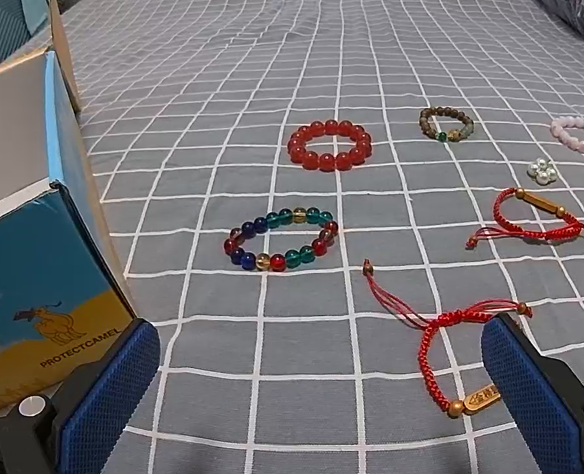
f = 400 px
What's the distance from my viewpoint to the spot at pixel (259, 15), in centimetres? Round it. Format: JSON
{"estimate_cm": 78}
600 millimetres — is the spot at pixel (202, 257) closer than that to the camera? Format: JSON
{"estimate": true}
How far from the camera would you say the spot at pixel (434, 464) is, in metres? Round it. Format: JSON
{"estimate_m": 0.14}
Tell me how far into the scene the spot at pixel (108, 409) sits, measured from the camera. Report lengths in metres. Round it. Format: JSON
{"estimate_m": 0.08}
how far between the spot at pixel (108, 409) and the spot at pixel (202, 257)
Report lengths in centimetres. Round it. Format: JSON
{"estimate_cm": 18}
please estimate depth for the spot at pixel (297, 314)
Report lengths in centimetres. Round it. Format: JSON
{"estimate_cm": 22}
